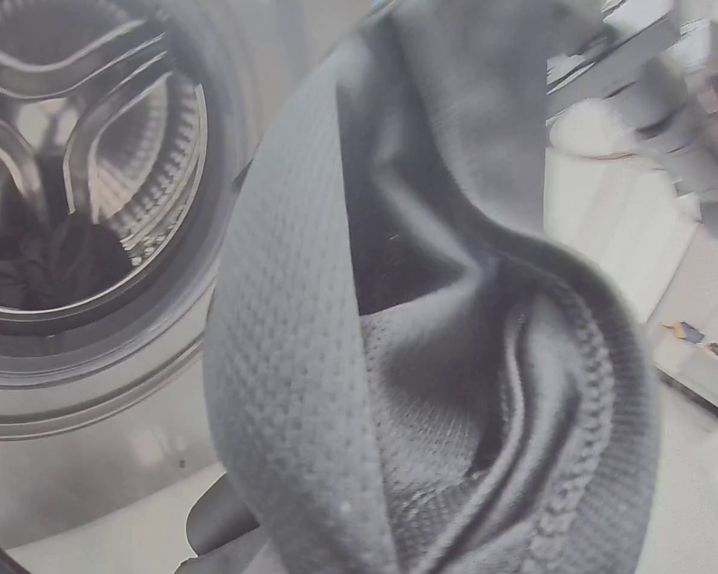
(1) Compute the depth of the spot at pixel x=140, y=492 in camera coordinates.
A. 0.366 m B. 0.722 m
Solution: A. 0.366 m
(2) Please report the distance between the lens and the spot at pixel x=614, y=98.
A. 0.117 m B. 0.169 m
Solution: A. 0.117 m
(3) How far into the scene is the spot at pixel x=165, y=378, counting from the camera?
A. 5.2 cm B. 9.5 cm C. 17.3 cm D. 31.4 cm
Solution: D. 31.4 cm
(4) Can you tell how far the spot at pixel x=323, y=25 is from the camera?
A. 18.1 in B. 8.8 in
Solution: B. 8.8 in
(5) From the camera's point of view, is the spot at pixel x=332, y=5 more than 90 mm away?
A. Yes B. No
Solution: A. Yes
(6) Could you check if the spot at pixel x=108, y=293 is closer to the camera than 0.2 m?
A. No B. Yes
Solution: A. No
